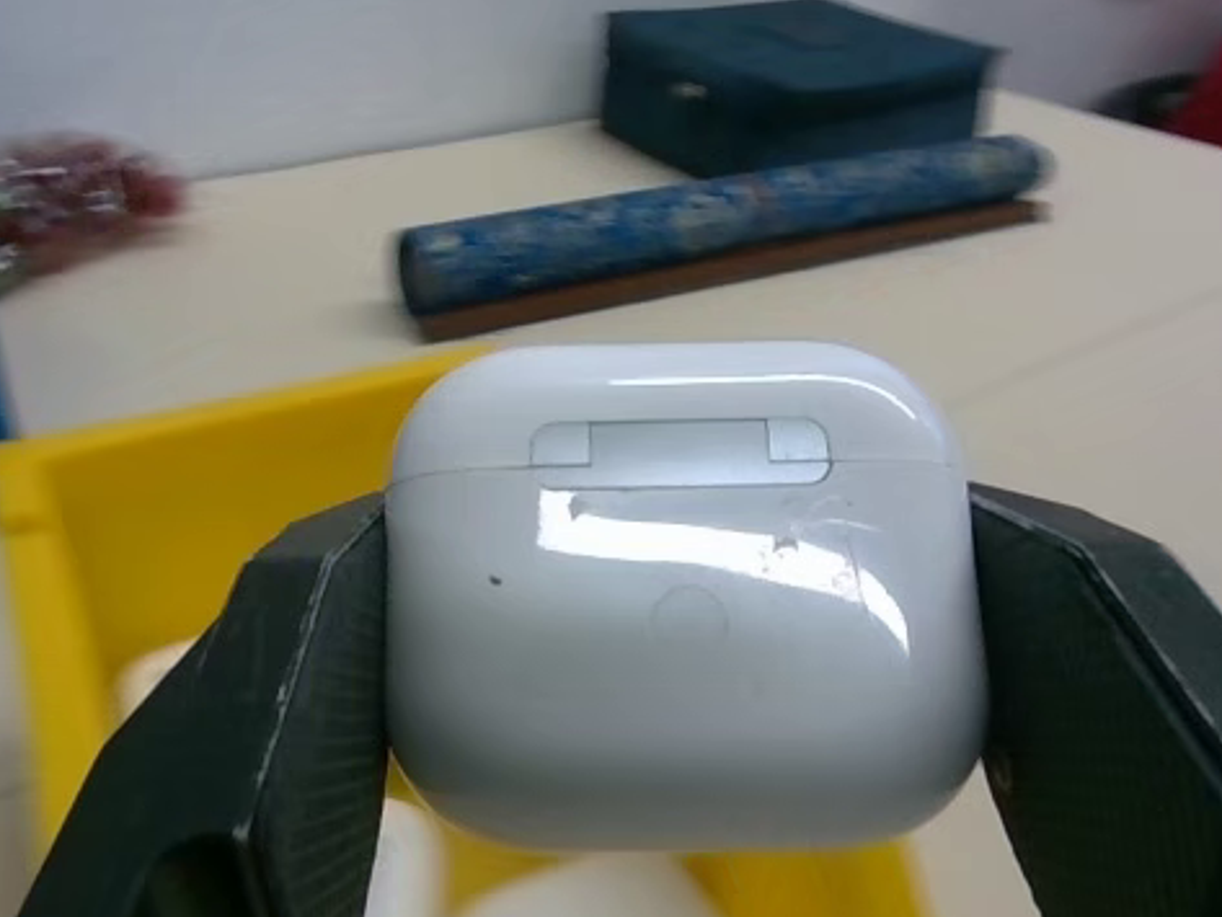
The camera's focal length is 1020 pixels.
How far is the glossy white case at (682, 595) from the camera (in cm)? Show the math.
Real span ≈ 4.9 cm
Edge pixels: (391, 595), (975, 595)
Span in pixels = 975 - 391 = 584 px
Distance = focal length × real span / span in pixels = 1020 × 4.9 / 584 = 8.6 cm
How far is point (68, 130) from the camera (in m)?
0.55
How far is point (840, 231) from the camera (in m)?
0.54
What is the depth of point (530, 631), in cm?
8.2
